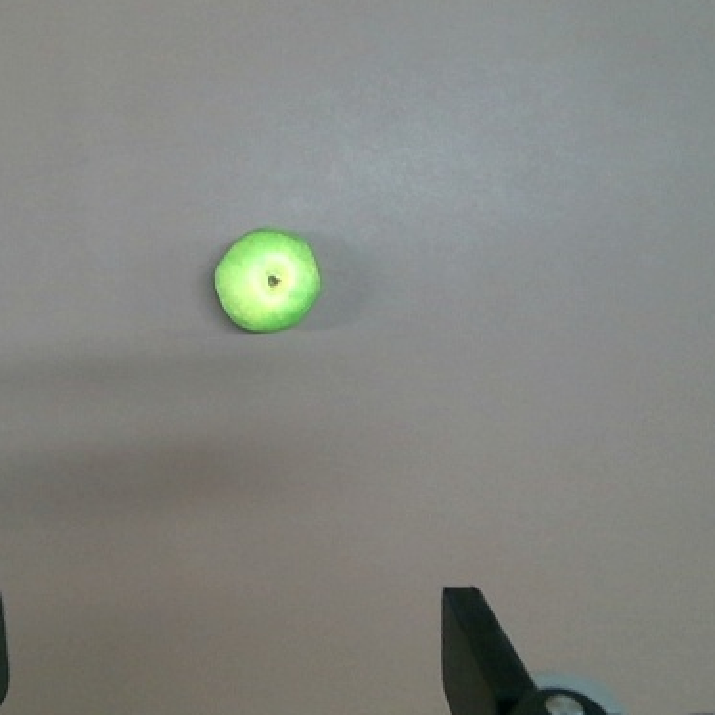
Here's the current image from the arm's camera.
1. To center the apple on the gripper's axis, what sideways and vertical motion is required? (Unit: cm) Return JSON. Count left and down as positive.
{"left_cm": -0.9, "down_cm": -5.4}
2. How far does the hand have to reach forward to get level with the apple? (Unit: cm) Return JSON.
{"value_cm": 37.4}
